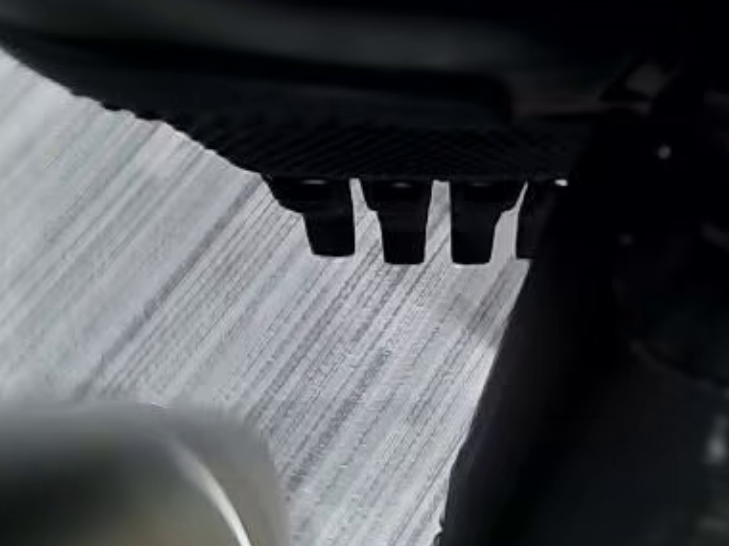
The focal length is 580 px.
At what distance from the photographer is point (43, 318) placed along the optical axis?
0.619 meters

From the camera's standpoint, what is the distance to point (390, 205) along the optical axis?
0.131 m

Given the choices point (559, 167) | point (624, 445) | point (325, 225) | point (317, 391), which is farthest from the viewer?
point (317, 391)

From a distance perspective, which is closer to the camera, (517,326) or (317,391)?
(517,326)

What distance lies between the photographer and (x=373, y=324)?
62.8 centimetres

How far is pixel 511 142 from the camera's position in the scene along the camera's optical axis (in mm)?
65

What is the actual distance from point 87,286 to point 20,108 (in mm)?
209

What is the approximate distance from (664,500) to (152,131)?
0.699 meters

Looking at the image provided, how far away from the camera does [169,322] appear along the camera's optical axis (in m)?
0.620

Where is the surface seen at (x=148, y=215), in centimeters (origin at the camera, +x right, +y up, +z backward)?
(-22.1, 5.7, -65.4)

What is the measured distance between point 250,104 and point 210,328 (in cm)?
57.7

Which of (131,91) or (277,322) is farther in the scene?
(277,322)

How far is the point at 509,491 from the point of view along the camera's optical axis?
6.1 cm

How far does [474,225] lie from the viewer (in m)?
0.138

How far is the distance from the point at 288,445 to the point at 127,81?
0.561 meters

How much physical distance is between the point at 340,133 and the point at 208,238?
59.8 cm

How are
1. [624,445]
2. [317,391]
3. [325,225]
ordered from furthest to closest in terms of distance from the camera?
1. [317,391]
2. [325,225]
3. [624,445]

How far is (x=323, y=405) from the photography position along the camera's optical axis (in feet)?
1.973

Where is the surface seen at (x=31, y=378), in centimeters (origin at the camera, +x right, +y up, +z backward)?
(-31.7, -10.5, -60.2)

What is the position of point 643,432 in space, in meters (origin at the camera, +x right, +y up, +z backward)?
(0.026, -0.015, -0.050)

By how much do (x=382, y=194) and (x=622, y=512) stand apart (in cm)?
8.3

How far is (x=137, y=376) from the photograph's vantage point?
604mm

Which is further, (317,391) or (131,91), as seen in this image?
(317,391)
